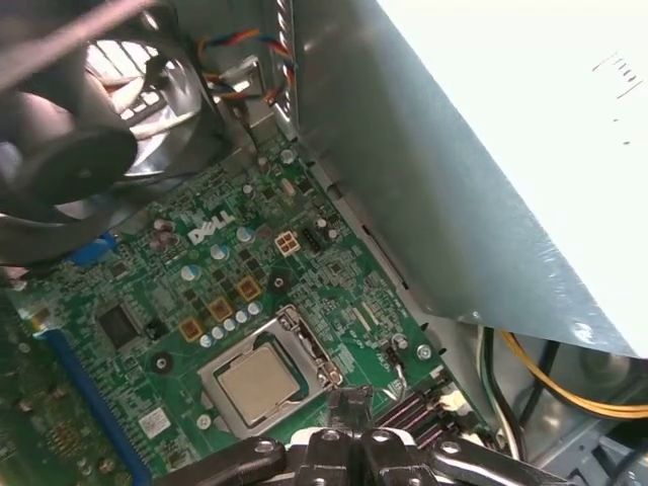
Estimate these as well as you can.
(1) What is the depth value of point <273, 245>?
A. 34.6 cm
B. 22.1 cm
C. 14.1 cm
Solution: B
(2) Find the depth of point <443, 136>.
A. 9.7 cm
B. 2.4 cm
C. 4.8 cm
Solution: A
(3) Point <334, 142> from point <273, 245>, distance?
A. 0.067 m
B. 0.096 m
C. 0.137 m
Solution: A
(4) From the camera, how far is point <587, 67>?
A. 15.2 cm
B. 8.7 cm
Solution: B
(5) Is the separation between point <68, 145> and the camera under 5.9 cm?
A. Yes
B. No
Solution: B
